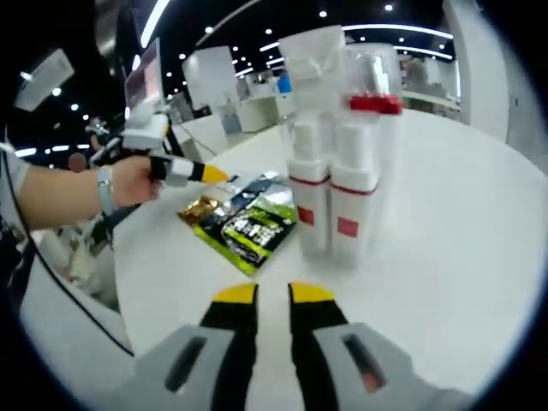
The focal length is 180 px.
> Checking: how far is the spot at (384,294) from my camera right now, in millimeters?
115 mm
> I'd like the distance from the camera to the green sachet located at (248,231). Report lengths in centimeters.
20.6 cm
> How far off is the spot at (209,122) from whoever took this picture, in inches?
73.5 in
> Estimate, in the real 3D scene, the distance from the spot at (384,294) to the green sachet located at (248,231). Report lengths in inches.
6.2 in
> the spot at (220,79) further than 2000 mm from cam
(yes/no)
yes
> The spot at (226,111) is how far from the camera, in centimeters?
357.4 cm
